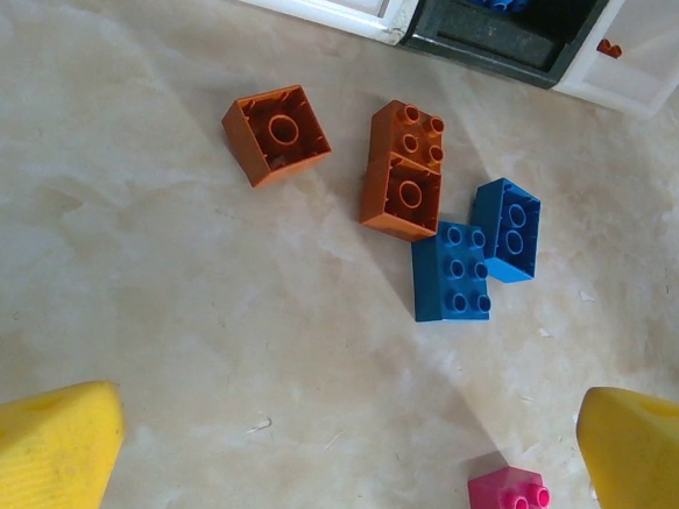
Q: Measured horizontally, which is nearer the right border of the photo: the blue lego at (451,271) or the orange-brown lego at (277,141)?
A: the blue lego
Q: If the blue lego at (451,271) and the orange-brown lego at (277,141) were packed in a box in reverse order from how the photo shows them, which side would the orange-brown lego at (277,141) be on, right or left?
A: right
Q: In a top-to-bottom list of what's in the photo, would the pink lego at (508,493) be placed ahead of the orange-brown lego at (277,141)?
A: no
